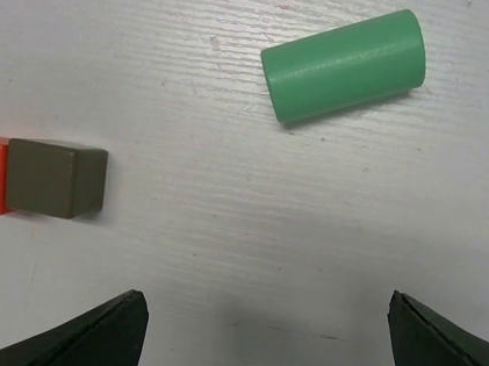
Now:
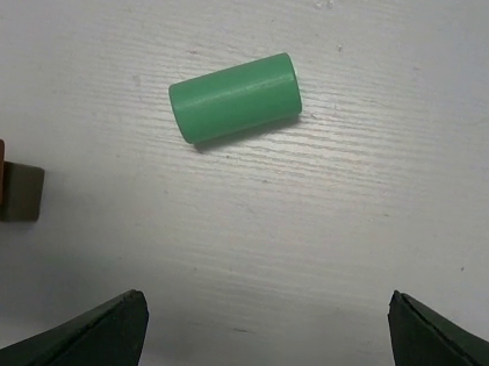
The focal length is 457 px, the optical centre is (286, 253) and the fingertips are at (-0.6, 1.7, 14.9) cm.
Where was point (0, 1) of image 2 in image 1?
out of view
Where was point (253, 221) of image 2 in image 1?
[349, 216]
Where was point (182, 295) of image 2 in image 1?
[263, 297]
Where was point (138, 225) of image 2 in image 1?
[215, 218]
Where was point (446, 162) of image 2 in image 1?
out of view
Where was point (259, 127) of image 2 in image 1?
[365, 103]
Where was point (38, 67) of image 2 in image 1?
[96, 26]
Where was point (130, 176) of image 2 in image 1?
[206, 159]
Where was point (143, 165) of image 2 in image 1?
[221, 147]
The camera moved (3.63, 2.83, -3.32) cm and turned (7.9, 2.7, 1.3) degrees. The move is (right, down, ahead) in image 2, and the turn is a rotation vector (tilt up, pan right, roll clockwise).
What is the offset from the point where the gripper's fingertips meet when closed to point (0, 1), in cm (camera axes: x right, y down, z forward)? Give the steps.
Match in image 1: out of view, so can't triangulate
Estimated depth ≈ 23.6 cm
Right of the camera ≈ -15.0 cm
Down from the camera ≈ -13.2 cm
From the fingertips = (right, down, depth) - fingertips = (-15.0, -13.2, 23.6) - (-0.6, 1.7, 14.9) = (-14.4, -14.9, 8.7) cm
Between the fingers? no
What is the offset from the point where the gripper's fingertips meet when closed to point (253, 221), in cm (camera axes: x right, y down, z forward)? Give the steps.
Match in image 1: (349, 216)
Lens distortion: small
With the camera's turn undone = (349, 216) rotated by (-7.9, -2.7, -1.3) degrees = (327, 278)
Shift in x = 327 - 253 = 74 px
Pixels from centre = 327 - 286 = 41 px
Depth = (focal length * move right - pixels from centre * move ahead) / shift = (457 * 3.63 - 41 * (-3.32)) / 74 = (1658.91 - (-136.12)) / 74 = 1795.03 / 74 = 24.3 cm
Right of the camera = (x - centre x) * depth / focal length = (253 - 286) * 24.3 / 457 = -1.8 cm
Down from the camera = (y - centre y) * depth / focal length = (221 - 253) * 24.3 / 457 = -1.7 cm
From the fingertips = (right, down, depth) - fingertips = (-1.8, -1.7, 24.3) - (-0.6, 1.7, 14.9) = (-1.2, -3.4, 9.4) cm
Between the fingers? no
